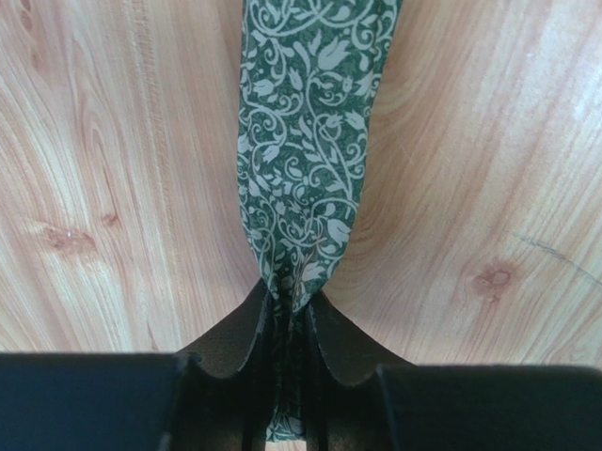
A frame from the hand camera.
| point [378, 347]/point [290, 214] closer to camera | Point [378, 347]. |
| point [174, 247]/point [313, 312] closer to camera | Point [313, 312]. |
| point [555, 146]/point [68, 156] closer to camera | Point [555, 146]. |
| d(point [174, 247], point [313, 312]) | 0.08 m. |
